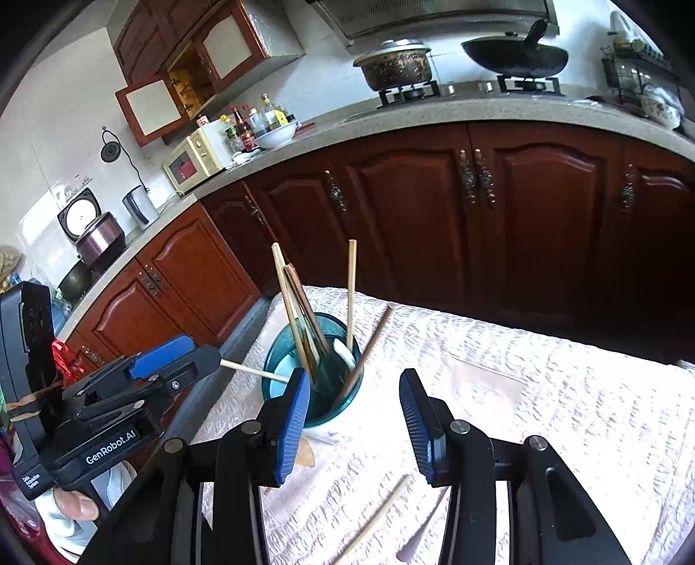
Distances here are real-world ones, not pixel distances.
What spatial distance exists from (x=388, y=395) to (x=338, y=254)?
0.719m

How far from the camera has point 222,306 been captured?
1.303 meters

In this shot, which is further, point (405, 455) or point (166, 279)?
point (166, 279)

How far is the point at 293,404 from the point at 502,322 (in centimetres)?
94.2

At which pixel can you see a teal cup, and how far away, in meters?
[332, 413], 0.234 meters

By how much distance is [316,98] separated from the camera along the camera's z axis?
39.24 inches

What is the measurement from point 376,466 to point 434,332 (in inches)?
7.29

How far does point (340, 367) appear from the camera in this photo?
30.1cm

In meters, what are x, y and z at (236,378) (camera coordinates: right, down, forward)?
(-0.210, 0.129, 0.456)

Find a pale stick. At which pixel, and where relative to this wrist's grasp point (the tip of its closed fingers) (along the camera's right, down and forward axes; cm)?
(250, 370), offset (-10.9, 3.0, 14.1)

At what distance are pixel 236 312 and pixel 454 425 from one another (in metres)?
1.466

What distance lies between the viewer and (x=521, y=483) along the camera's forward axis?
0.057 m

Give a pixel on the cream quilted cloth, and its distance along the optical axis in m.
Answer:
(521, 349), 0.266 m

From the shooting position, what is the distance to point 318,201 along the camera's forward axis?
823mm

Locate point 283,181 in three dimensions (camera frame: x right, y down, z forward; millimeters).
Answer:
(-223, -428, 810)

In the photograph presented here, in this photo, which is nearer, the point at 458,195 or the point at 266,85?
the point at 458,195

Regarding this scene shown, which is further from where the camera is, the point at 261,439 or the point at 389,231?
the point at 389,231

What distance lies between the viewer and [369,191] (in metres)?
0.718

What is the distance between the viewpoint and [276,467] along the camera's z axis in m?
0.070

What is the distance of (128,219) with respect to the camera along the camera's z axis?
1132 mm
